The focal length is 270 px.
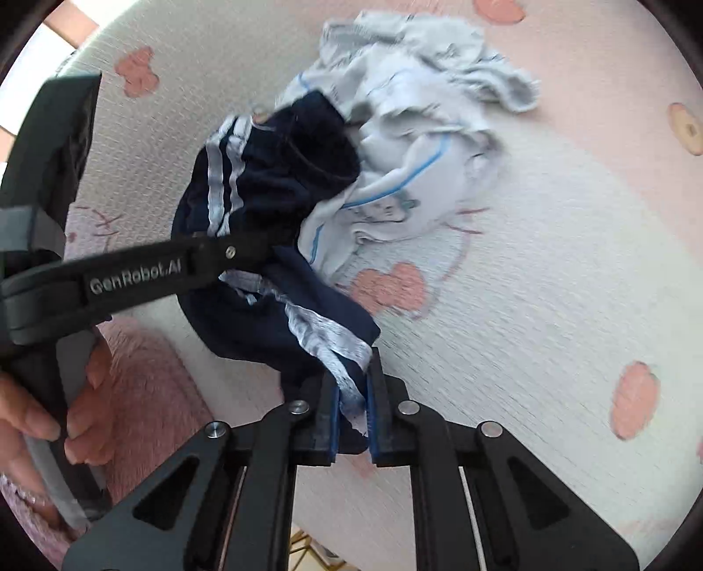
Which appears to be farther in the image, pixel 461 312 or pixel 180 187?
pixel 180 187

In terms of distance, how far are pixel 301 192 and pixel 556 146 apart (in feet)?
0.688

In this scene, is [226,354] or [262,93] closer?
[226,354]

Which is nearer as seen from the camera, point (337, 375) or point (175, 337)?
point (337, 375)

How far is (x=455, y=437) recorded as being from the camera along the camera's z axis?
0.068m

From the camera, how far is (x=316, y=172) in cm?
13.0

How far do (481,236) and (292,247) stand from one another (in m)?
0.117

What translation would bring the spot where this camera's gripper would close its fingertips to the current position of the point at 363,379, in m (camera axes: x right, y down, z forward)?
(0.004, 0.001, -0.025)

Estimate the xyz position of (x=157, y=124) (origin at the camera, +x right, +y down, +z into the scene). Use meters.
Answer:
(-0.185, -0.156, 0.174)

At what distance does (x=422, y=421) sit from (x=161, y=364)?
0.196m

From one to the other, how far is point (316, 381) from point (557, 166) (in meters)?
0.224

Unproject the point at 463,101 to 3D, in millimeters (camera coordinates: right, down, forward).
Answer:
(81, -133, 148)

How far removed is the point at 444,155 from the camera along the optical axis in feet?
0.477

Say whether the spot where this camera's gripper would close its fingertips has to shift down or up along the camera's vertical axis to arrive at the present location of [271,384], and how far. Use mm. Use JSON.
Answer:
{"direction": "down", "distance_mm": 31}

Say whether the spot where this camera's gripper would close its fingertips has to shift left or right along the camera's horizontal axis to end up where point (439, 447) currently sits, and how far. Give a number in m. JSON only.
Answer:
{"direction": "right", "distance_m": 0.022}

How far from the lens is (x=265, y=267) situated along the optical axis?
4.99 inches

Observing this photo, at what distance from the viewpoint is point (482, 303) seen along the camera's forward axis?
5.82 inches

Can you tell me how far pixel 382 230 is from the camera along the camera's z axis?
6.72 inches

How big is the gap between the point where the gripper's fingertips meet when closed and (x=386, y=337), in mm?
37

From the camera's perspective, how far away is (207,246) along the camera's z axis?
0.321ft

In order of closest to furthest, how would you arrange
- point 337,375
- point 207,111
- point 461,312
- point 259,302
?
point 337,375 < point 259,302 < point 461,312 < point 207,111

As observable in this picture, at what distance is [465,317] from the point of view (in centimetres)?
14.9

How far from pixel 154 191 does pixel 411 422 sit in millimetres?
290

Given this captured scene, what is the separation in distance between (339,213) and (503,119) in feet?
0.565

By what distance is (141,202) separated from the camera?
0.667ft

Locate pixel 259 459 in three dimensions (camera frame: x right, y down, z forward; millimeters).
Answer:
(-23, 43, 55)

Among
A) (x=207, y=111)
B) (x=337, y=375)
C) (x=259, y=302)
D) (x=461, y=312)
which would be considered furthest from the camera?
(x=207, y=111)
